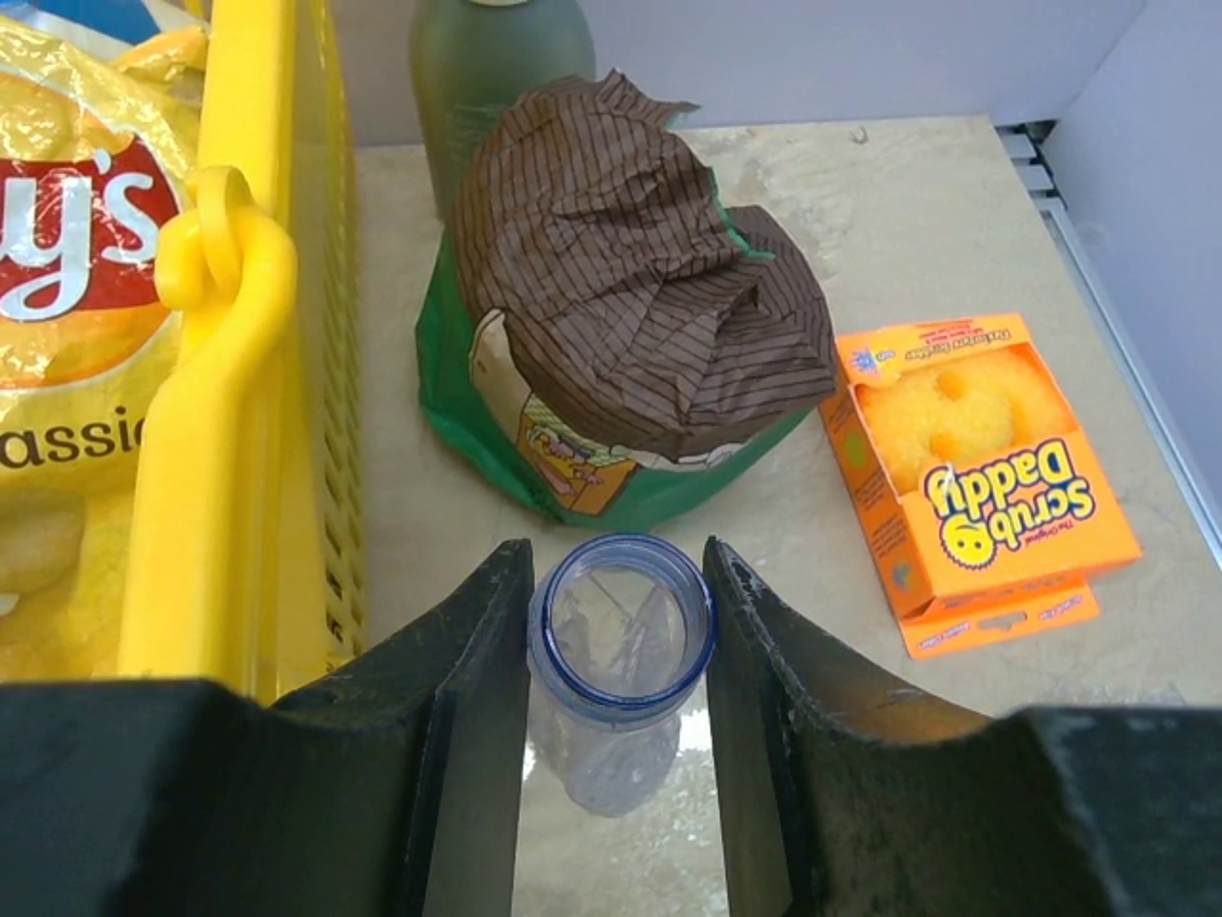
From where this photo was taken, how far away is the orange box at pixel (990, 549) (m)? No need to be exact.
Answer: 0.33 meters.
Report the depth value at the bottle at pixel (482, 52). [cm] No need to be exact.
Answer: 31 centimeters.
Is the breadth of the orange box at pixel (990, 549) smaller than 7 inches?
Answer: Yes.
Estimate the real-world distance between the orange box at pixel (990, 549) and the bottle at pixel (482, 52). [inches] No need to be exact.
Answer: 12 inches.
